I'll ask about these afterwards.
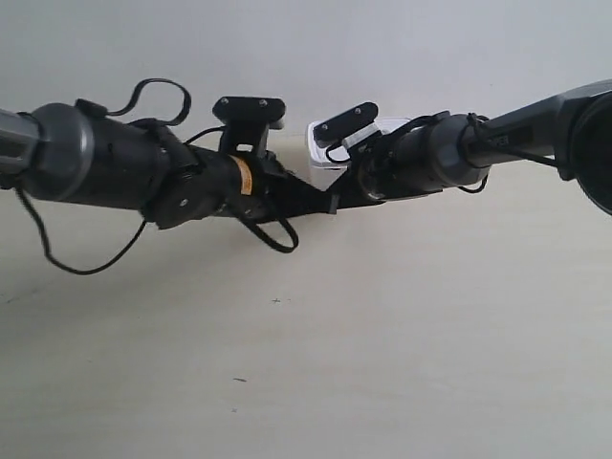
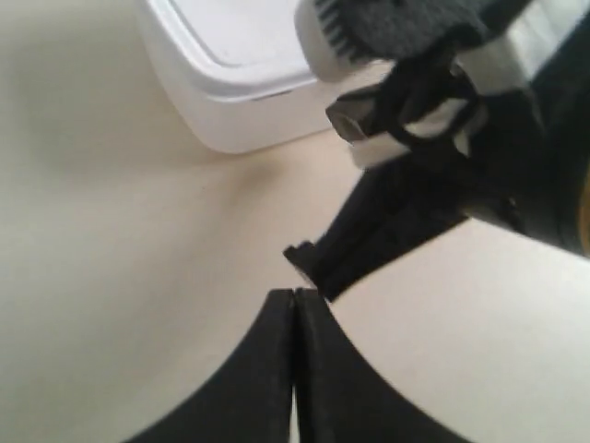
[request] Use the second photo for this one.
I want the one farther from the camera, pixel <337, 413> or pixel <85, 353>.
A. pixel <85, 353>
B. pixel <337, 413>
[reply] A
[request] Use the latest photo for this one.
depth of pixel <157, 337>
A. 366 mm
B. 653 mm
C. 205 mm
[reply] C
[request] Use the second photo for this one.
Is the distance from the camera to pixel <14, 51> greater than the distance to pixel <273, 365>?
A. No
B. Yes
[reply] B
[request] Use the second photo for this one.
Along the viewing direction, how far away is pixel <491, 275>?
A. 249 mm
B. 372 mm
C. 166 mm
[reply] A
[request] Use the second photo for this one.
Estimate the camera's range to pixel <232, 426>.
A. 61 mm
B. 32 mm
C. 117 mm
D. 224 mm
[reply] A
